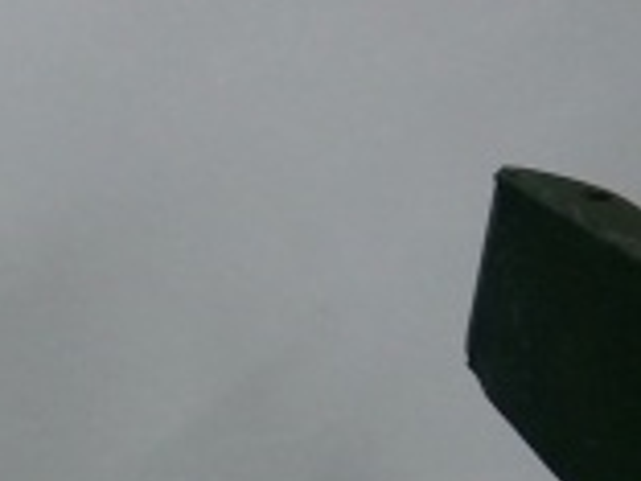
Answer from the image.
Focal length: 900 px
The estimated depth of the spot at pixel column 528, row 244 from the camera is 11.1 cm.
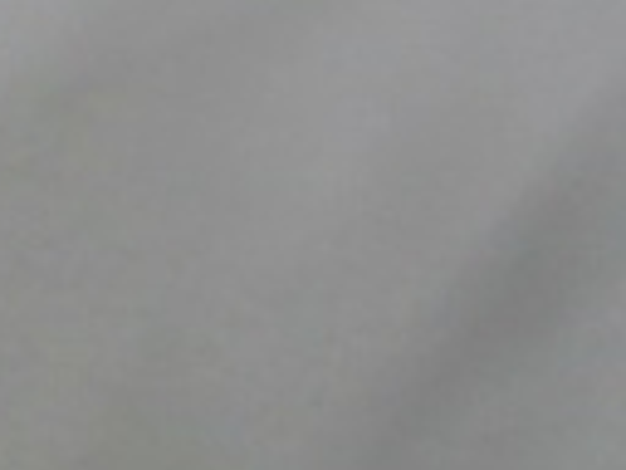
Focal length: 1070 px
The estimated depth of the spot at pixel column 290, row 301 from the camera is 20.1 cm.
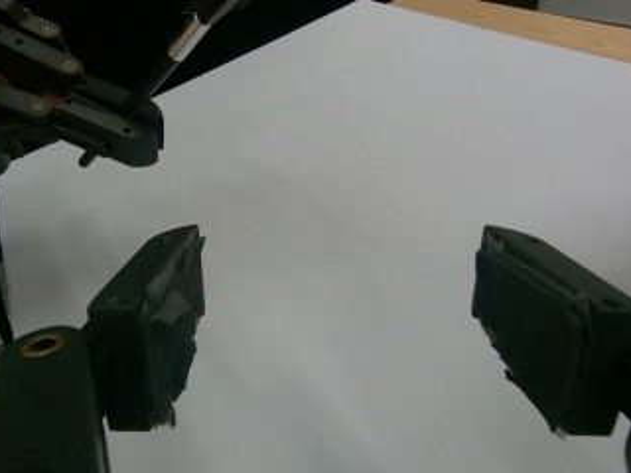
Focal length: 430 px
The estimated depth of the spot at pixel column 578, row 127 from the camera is 31.5 cm.
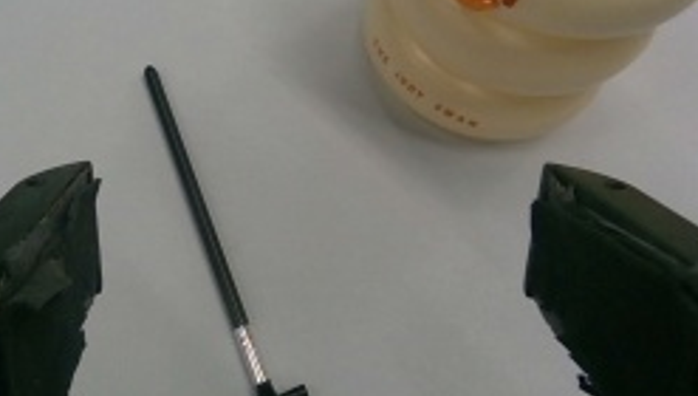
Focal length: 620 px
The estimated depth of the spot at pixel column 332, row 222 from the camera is 24.0 cm.
